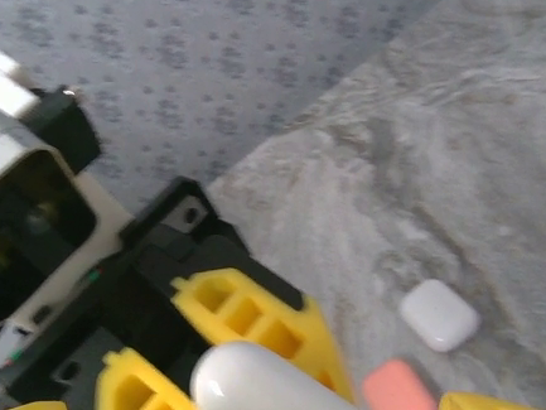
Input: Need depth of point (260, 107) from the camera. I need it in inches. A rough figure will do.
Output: Looks like 30 inches.
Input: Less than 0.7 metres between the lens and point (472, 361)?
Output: Yes
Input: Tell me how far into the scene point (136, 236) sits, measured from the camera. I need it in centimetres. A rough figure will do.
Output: The camera is 17 centimetres from point (136, 236).
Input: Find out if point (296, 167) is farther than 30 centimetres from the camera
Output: Yes
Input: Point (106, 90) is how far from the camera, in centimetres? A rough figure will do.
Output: The depth is 66 centimetres.
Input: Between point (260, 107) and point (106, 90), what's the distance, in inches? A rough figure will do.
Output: Roughly 9 inches in a straight line.
